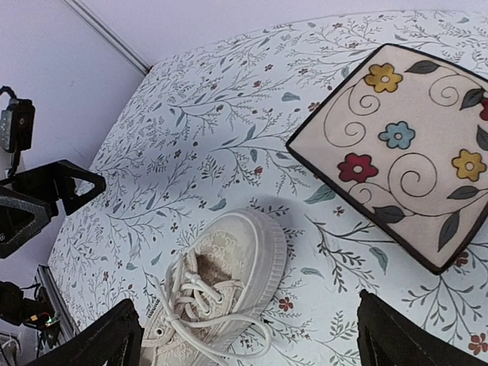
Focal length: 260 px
> do i go right to grab the sneaker located at [216, 291]? (Y/N)
N.
> How far ahead of the fingertips is the sneaker located at [216, 291], measured along the gripper's pointing direction? Tell me briefly.
0.088 metres more.
